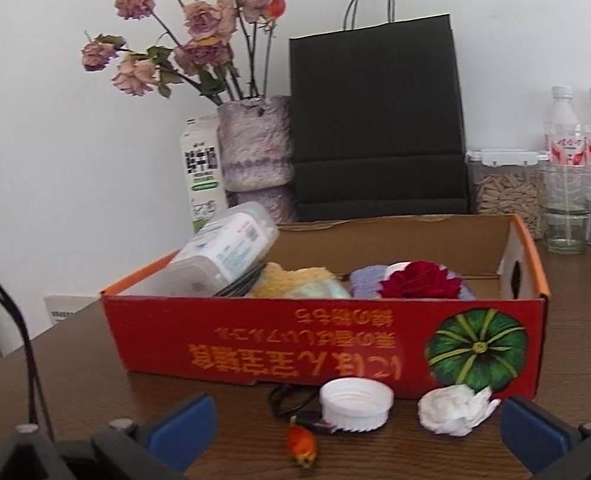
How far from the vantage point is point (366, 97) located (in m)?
0.598

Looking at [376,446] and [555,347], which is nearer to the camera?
[376,446]

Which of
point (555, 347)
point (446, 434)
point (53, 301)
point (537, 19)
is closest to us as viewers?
point (446, 434)

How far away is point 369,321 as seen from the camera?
0.799ft

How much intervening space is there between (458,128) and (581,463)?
0.548 metres

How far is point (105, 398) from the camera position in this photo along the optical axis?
1.020 feet

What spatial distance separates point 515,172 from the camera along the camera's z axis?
0.534 meters

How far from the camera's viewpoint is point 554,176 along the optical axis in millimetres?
503

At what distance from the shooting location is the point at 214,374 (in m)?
0.306

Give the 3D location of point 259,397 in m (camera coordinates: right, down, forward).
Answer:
(-0.026, 0.105, 0.283)

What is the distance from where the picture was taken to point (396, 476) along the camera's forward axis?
192 millimetres

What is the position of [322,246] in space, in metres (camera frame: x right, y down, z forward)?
(0.030, 0.007, 0.490)

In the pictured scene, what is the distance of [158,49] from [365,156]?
0.394 m

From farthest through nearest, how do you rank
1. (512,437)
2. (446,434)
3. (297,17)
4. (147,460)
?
(297,17) > (446,434) > (512,437) > (147,460)

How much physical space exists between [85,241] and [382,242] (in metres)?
0.897

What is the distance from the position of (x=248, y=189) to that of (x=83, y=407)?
458 mm

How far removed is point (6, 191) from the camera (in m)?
1.207

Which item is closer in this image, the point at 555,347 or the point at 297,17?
the point at 555,347

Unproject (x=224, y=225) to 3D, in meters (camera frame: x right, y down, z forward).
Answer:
(-0.056, -0.012, 0.346)

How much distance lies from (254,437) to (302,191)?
0.469m

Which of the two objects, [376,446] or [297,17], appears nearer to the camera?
[376,446]

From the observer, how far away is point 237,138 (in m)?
0.681

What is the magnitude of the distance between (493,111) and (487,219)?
302 millimetres
